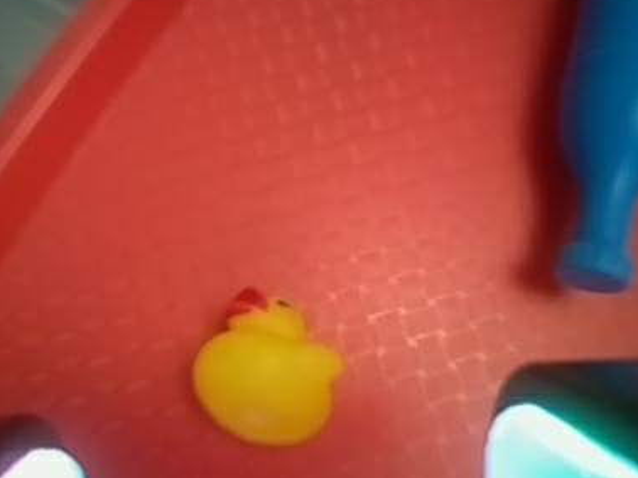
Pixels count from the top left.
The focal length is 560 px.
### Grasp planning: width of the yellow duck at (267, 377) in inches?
I'd estimate 1.2 inches.

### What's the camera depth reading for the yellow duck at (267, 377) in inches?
The yellow duck at (267, 377) sits about 4.6 inches away.

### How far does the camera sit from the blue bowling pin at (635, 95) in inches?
5.1 inches, roughly.

